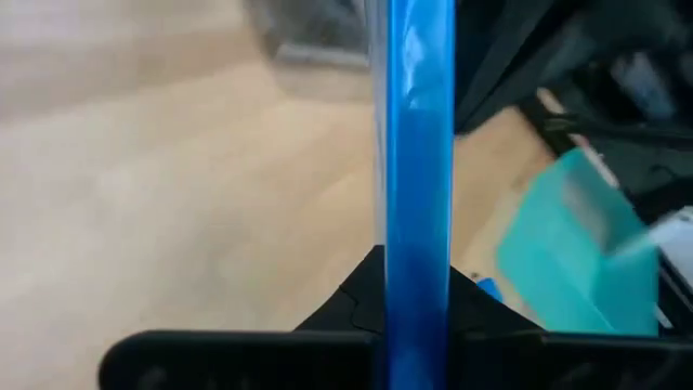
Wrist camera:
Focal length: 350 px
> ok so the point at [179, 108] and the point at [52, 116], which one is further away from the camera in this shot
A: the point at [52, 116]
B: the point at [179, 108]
B
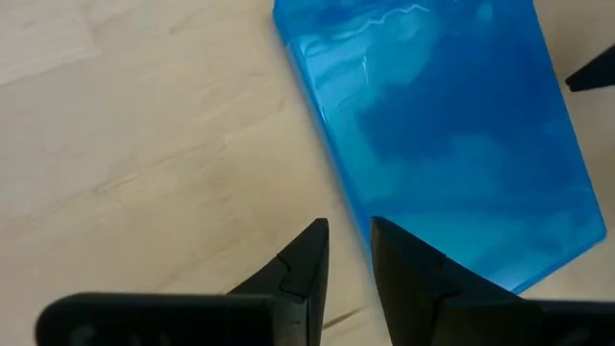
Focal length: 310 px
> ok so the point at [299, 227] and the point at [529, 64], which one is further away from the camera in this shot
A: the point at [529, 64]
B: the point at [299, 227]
A
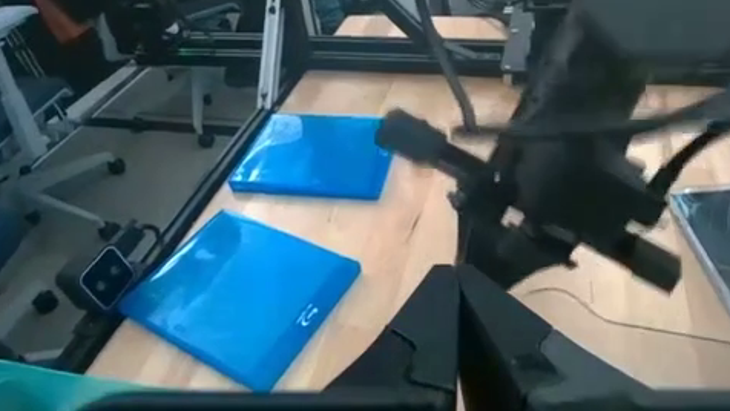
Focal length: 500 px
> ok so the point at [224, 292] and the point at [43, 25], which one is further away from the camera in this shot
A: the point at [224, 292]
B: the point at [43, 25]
B
